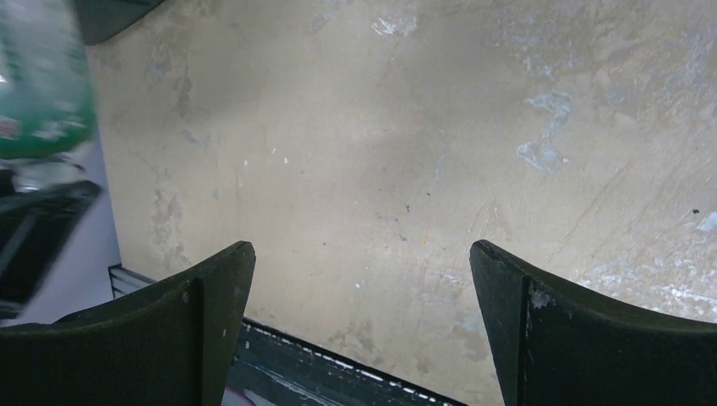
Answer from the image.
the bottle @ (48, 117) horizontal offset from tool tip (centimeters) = 16.5 to the left
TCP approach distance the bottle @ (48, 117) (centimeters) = 7.4
